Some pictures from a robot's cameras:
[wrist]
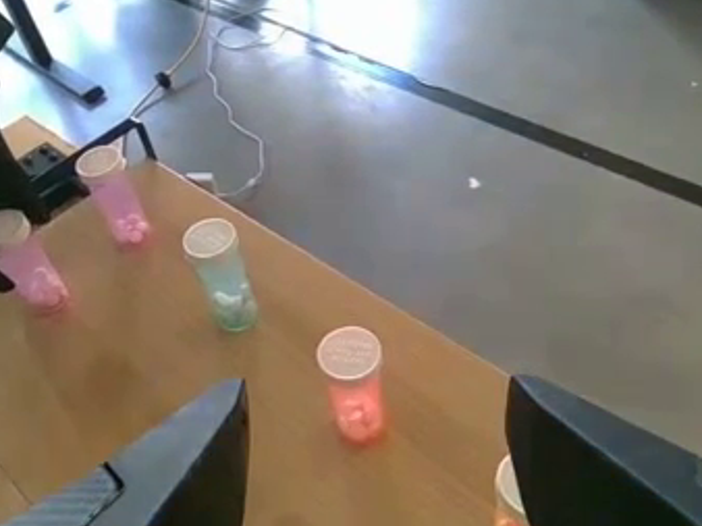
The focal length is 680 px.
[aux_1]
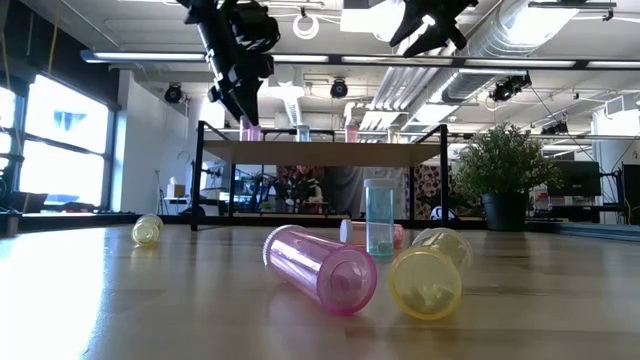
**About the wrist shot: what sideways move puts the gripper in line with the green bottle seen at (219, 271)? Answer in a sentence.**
My estimate is 6.4 centimetres to the left.

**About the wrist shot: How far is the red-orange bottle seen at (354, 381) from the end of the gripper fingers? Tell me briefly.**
16.4 centimetres in a straight line.

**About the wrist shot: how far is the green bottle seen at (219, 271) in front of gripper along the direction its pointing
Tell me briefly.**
Approximately 22.0 centimetres.

